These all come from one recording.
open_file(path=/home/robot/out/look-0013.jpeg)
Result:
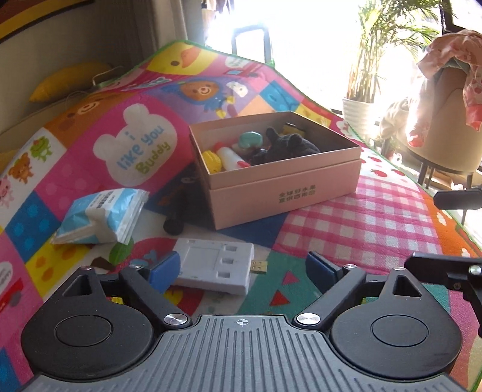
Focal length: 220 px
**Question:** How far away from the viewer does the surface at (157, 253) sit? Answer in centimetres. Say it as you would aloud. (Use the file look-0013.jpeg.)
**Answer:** Twenty-three centimetres

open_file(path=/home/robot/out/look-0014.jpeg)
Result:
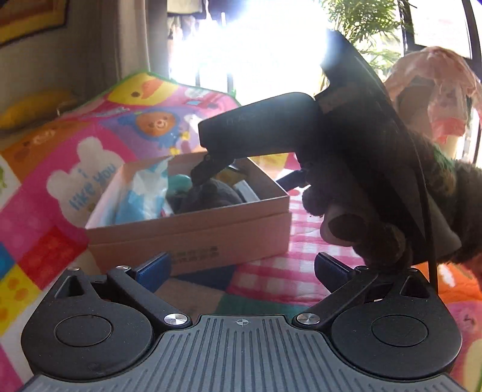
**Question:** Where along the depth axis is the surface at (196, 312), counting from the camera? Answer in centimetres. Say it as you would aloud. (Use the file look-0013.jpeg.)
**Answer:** Seventeen centimetres

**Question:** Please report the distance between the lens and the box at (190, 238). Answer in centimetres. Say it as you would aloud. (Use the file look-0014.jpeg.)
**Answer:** Twenty centimetres

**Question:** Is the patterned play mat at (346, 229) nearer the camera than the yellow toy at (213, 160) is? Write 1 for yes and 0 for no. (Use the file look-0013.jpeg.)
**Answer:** 1

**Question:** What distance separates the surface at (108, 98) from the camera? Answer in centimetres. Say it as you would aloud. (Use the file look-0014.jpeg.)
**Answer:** Fifty-six centimetres

